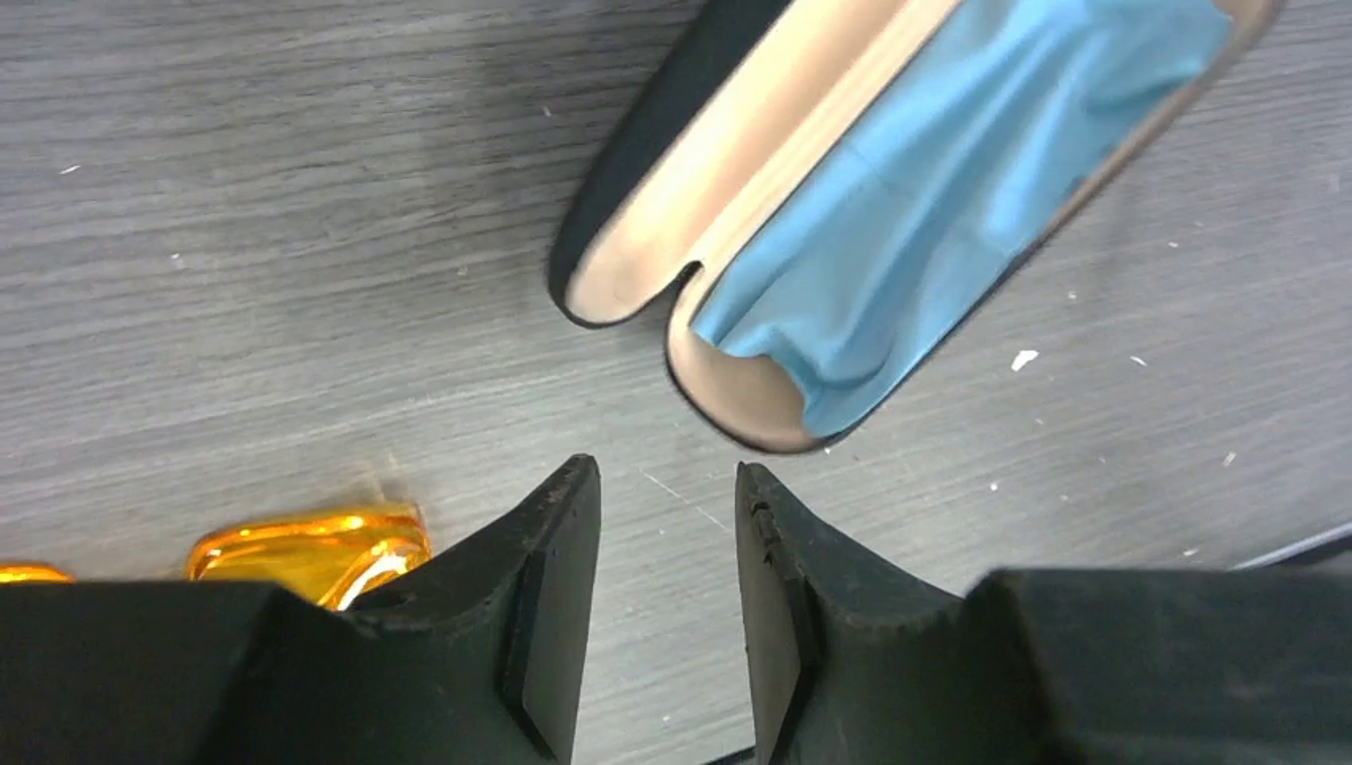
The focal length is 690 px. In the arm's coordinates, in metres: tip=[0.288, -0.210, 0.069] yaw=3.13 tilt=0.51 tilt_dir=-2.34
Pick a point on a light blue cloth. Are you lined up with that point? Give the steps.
Light blue cloth: pixel (1040, 75)
Where the gripper would land: (599, 364)
Gap right in the image ≈ 0.093 m
Gap up in the image ≈ 0.075 m
Image right, in the arm's axes = (cos(yaw), sin(yaw)) = (cos(3.13), sin(3.13)) = (-1.000, 0.012)
Image up, in the arm's axes = (-sin(yaw), cos(yaw)) = (-0.012, -1.000)
Move = gap right × image right + gap up × image up = 0.093 × (-1.000, 0.012) + 0.075 × (-0.012, -1.000) = (-0.094, -0.074) m
Target = tip + move = (0.288, -0.210) + (-0.094, -0.074) = (0.194, -0.284) m
Length of the move = √((-0.094)² + (-0.074)²) = 0.120 m
Lined up (within 0.02 m)? 0.120 ≥ 0.02, so no
